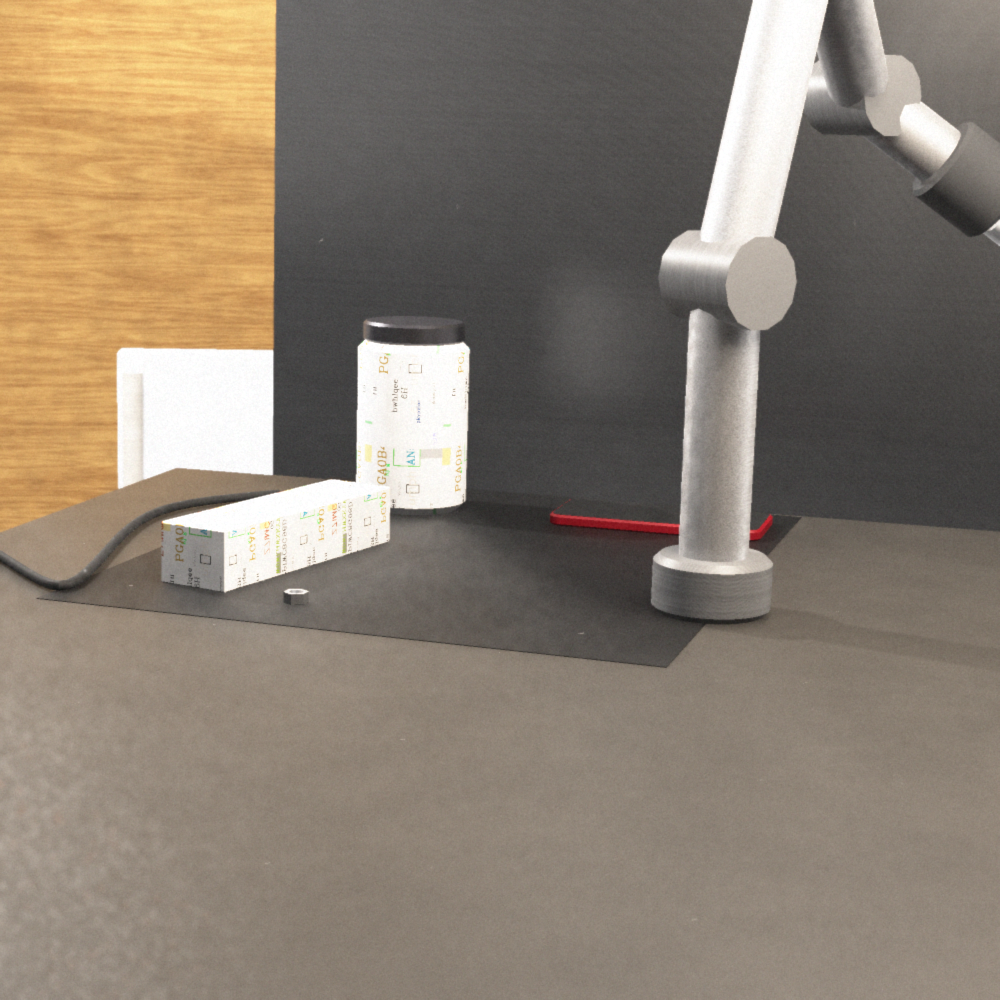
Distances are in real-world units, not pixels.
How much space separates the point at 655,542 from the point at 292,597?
31.5 centimetres

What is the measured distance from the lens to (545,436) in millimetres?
1794

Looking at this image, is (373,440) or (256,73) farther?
(256,73)

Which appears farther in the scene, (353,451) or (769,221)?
(353,451)

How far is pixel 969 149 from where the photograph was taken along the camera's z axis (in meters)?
1.339

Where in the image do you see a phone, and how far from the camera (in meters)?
(636, 517), 1.431 meters

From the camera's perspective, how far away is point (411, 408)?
1.437 metres

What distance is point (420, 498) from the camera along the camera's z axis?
57.09 inches

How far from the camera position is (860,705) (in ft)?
3.295

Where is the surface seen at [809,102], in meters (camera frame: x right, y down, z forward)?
(0.213, -0.273, 1.361)

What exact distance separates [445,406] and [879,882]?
2.418 feet

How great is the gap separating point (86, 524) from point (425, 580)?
28.5cm

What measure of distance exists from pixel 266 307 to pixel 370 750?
3.604m

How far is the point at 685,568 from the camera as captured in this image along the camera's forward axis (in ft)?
3.794

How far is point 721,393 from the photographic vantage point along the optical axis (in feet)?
3.758

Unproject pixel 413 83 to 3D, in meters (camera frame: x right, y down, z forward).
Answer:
(-0.077, -0.373, 1.771)

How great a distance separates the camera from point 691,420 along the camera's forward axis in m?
1.159

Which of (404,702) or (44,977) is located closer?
(44,977)
